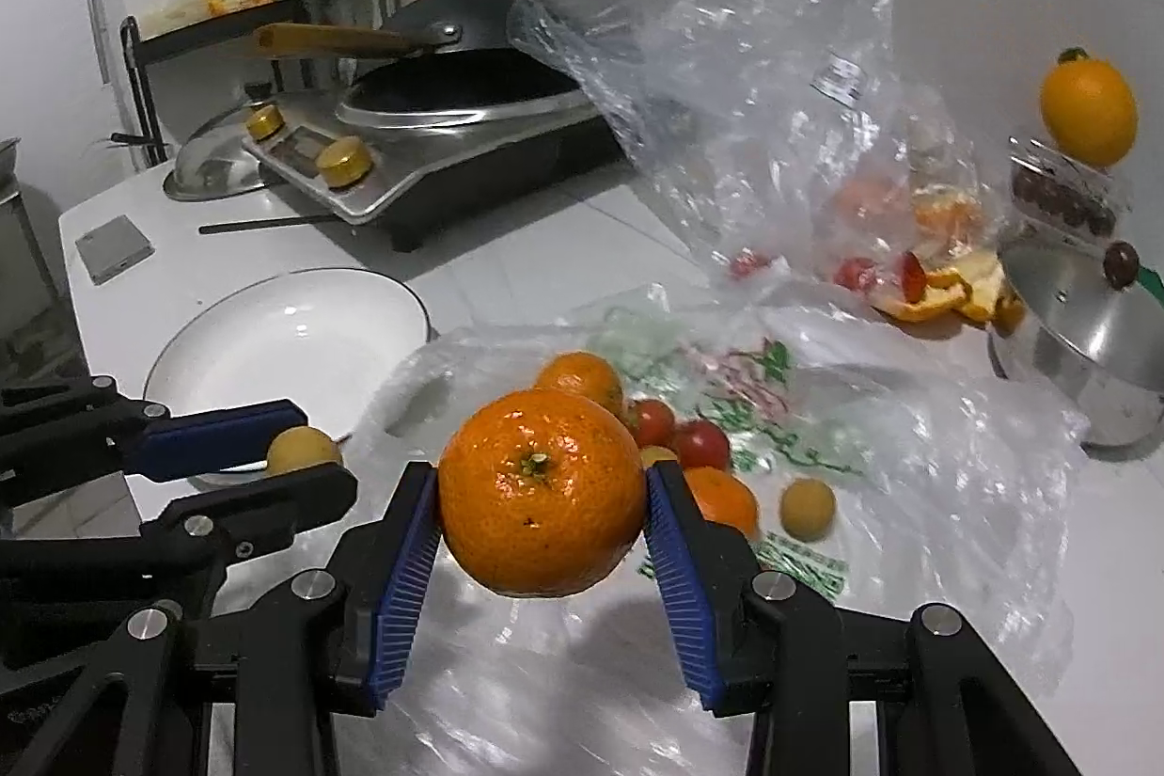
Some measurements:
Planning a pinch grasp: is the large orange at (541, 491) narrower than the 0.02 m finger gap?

No

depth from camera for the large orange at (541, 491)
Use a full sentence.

The range from the camera to the large orange at (541, 491) is 0.100 m.

